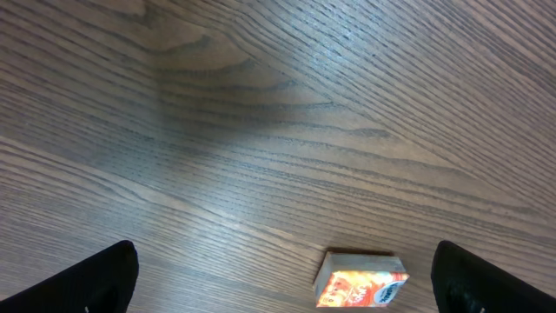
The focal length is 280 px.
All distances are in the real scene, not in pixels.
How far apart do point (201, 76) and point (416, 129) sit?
16.4 cm

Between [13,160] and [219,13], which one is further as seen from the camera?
[13,160]

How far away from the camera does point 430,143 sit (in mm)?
226

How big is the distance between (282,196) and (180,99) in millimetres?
110

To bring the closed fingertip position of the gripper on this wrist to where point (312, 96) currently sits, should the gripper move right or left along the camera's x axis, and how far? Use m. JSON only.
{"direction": "right", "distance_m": 0.024}

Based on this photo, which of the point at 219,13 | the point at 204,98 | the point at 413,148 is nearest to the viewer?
the point at 219,13

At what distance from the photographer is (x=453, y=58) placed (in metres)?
0.197

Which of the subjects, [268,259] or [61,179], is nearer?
[61,179]

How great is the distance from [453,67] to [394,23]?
57mm

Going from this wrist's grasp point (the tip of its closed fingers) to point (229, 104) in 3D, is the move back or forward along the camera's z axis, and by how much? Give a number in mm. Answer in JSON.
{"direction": "forward", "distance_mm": 102}

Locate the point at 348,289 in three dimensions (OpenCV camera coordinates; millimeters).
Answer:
(63, 121, 257)

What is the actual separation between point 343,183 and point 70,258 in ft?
0.802

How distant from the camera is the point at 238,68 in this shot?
0.187 m

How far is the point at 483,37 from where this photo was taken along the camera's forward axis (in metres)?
0.193

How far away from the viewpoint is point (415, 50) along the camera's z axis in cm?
19.3

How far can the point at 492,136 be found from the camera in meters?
0.229

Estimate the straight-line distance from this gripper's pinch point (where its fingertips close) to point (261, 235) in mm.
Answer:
161

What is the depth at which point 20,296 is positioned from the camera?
62 millimetres

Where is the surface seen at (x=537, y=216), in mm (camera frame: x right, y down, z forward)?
(253, 58, 275)

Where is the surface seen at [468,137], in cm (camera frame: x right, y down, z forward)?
(15.3, -1.6, 22.7)

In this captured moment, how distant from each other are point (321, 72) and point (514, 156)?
0.188 meters

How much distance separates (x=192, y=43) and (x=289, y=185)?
12.6 cm

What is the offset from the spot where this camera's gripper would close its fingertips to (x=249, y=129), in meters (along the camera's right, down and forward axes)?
(-0.021, -0.054, 0.111)

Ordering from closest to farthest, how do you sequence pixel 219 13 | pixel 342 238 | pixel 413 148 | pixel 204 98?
pixel 219 13 → pixel 204 98 → pixel 413 148 → pixel 342 238

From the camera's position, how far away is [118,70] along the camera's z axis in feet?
0.591

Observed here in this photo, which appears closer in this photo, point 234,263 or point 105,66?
point 105,66

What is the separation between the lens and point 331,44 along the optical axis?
0.609 ft
